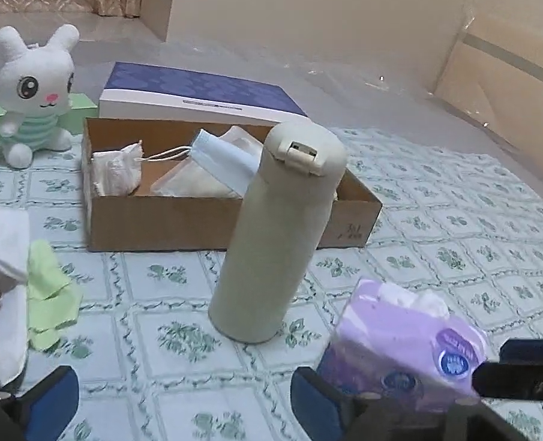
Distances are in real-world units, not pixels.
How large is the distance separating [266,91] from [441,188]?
38.4cm

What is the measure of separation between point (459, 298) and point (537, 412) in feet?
0.598

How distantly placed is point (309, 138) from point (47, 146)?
0.418m

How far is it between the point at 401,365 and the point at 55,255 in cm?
31.0

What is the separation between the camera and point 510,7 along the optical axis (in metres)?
1.555

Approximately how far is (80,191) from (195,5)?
42.80 inches

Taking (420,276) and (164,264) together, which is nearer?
(164,264)

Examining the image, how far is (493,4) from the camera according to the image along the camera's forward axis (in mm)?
1626

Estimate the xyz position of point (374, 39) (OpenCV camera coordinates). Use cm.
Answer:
(42.9, -71.6, 165.6)

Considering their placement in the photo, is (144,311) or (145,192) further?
(145,192)

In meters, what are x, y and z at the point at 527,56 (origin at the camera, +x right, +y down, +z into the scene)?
(1.029, -0.650, 1.464)

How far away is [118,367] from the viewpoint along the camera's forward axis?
30.6 centimetres

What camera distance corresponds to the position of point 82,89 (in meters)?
0.776

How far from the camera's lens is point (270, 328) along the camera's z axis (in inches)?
14.74

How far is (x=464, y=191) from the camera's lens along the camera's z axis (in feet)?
2.810

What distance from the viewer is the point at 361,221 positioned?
532mm

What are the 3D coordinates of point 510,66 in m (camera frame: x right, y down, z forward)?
(0.982, -0.625, 1.538)

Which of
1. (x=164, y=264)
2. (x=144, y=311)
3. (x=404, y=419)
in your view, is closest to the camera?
(x=404, y=419)

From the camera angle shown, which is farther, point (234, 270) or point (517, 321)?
point (517, 321)

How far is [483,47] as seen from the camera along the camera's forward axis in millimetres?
1659

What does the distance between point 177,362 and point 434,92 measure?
6.269 ft

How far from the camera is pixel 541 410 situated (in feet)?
1.267

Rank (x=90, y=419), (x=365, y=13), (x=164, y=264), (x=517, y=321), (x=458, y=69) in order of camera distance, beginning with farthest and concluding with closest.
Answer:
1. (x=458, y=69)
2. (x=365, y=13)
3. (x=517, y=321)
4. (x=164, y=264)
5. (x=90, y=419)
